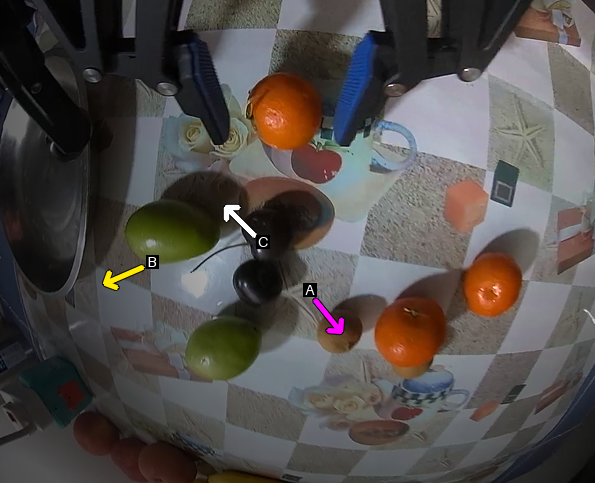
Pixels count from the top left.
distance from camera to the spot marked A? Roughly 0.135 meters from the viewpoint.
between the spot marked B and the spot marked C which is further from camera Farther: the spot marked B
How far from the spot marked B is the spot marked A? Best guess: 0.190 meters.
